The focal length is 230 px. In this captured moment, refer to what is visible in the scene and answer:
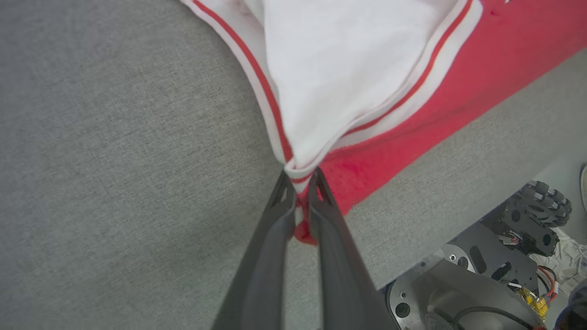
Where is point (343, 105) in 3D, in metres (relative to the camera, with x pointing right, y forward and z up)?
(0.028, 0.125, 0.029)

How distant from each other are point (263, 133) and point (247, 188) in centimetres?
3.7

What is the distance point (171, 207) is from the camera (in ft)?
0.441

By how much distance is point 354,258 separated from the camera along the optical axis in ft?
0.204

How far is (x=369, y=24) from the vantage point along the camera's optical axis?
135 millimetres

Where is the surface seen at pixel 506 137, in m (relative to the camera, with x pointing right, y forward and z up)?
(0.185, 0.189, 0.017)

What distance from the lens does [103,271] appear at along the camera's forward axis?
128mm

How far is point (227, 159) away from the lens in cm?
14.0

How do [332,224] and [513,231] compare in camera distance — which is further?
[513,231]

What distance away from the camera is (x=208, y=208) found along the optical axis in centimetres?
13.9

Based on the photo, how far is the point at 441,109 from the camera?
155 millimetres

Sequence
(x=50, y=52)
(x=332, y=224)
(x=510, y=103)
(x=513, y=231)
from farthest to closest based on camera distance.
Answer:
(x=513, y=231) > (x=510, y=103) > (x=50, y=52) > (x=332, y=224)

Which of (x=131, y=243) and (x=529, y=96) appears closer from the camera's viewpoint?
(x=131, y=243)

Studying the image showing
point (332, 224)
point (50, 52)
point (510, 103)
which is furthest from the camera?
point (510, 103)

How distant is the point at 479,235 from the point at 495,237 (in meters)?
0.040

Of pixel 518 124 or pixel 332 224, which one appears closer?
pixel 332 224

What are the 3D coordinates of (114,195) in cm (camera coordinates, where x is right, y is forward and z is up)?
(-10.6, 12.8, -2.3)

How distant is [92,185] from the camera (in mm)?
126

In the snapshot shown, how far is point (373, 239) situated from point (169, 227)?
5.55 inches

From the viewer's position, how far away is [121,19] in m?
0.128

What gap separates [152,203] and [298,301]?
0.389 feet

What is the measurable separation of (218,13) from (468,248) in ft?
1.867

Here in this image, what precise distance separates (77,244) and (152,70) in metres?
0.112
